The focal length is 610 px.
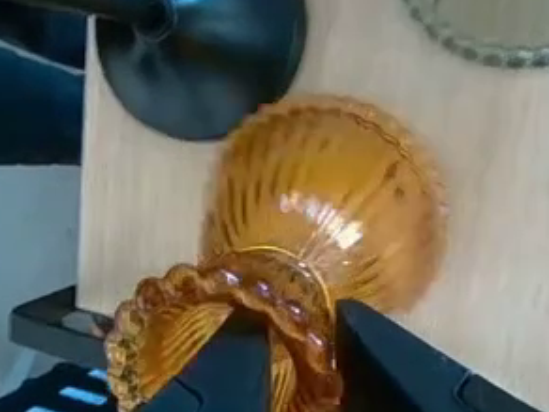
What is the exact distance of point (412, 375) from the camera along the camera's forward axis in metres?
0.075

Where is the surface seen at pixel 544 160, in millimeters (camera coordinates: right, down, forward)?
(69, -11, 158)

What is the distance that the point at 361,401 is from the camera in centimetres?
8.7

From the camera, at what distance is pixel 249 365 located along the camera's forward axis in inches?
3.04

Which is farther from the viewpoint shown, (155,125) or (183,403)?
(155,125)

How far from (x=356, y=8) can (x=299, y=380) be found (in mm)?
112

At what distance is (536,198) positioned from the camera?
160 mm

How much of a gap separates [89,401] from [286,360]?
50.2 centimetres

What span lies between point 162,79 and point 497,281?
0.108 meters

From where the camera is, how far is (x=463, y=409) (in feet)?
0.218

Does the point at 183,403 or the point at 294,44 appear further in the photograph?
the point at 294,44

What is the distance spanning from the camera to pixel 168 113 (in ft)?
0.589

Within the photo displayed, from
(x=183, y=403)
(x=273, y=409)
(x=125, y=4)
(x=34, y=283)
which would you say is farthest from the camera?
(x=34, y=283)

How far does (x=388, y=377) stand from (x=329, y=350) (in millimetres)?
20

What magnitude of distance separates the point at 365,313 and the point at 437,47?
9.2 centimetres

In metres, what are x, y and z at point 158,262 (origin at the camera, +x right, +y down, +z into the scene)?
(-0.038, 0.019, 0.200)

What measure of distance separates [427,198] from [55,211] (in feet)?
4.648

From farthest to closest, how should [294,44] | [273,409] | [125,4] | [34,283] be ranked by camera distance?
1. [34,283]
2. [294,44]
3. [125,4]
4. [273,409]

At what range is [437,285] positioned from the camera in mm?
172

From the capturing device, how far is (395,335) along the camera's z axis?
8.8 centimetres

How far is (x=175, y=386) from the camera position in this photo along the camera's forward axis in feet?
0.232

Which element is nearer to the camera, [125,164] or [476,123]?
[476,123]

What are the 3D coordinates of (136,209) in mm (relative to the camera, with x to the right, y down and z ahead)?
(-46, 1, 199)
